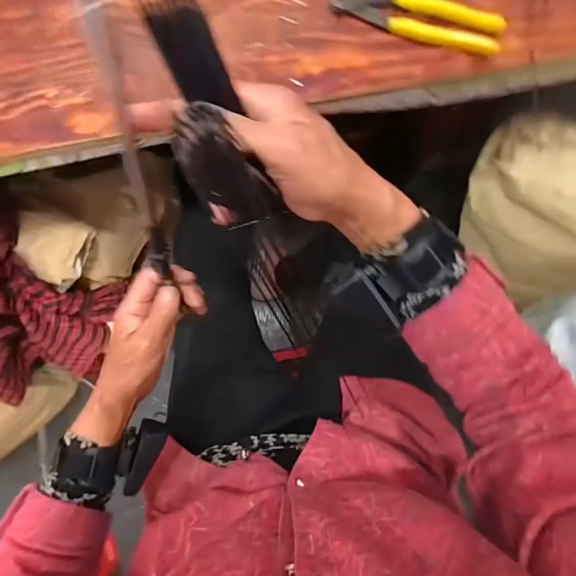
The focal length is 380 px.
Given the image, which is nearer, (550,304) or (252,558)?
(252,558)

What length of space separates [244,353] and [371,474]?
0.227 m

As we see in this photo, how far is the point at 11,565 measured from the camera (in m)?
0.320

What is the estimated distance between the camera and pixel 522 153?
1.902 ft

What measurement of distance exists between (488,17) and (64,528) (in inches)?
23.84

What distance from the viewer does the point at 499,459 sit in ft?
0.876

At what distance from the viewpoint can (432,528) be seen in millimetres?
253

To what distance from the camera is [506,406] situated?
0.895 ft

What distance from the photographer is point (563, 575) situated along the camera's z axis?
0.198 m

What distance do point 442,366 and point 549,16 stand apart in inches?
14.51

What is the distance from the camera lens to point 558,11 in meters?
0.370

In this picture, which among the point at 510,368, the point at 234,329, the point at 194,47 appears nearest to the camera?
the point at 194,47

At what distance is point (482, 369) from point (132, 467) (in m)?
0.347

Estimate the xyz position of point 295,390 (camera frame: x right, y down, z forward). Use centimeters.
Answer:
(1.0, 14.3, 54.2)

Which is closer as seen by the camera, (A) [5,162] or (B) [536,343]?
(B) [536,343]

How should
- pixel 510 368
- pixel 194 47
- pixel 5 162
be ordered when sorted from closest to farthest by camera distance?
pixel 194 47 → pixel 510 368 → pixel 5 162

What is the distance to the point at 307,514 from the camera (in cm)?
27.6

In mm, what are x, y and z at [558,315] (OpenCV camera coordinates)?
(436, 45, 609)

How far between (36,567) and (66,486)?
5.8cm

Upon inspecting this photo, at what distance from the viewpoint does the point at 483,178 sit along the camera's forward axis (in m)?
0.667

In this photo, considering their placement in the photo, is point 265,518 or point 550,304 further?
point 550,304

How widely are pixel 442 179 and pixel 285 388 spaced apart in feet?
2.481

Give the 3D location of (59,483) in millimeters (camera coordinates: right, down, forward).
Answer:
(-201, 173, 349)
